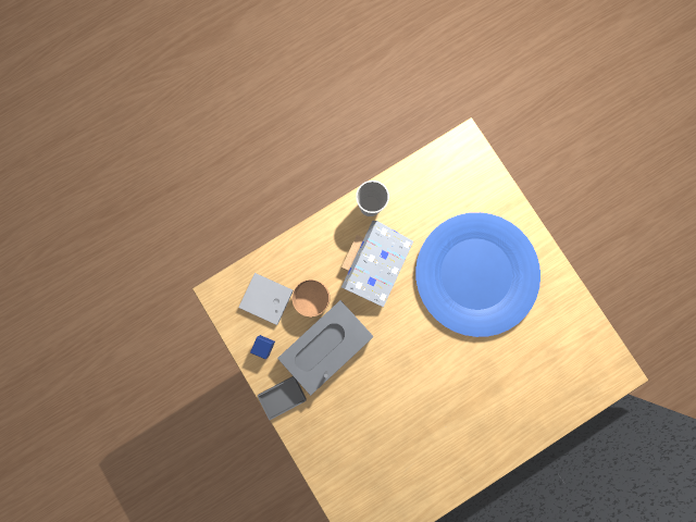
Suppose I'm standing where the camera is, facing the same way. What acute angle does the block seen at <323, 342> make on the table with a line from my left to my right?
43°.
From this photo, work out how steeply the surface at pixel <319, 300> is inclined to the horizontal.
0°.
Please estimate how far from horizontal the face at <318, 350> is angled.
0°.
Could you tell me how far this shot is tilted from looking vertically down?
5°.
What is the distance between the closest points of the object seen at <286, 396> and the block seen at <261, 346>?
6 cm.
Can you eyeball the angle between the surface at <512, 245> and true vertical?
80°.
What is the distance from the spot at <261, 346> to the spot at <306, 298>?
14 cm.
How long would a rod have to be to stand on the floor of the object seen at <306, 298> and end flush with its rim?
4 cm.
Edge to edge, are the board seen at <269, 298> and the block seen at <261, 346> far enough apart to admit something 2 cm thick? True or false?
True.
